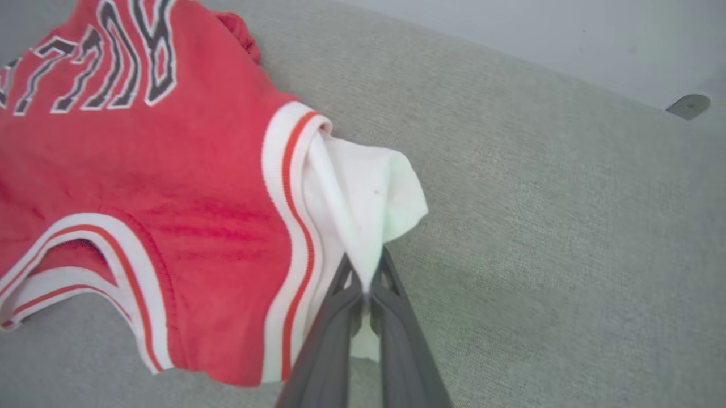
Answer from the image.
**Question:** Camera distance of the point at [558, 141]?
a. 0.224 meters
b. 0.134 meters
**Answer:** a

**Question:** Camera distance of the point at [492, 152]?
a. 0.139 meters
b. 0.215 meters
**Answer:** b

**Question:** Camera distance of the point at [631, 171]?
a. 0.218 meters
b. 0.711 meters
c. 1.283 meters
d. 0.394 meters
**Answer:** a

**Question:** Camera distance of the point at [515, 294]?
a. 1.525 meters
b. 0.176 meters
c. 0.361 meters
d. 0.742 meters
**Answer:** b

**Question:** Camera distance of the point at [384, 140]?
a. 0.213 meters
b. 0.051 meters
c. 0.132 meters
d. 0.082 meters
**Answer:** a

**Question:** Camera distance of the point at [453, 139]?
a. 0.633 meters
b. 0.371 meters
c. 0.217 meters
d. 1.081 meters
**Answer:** c

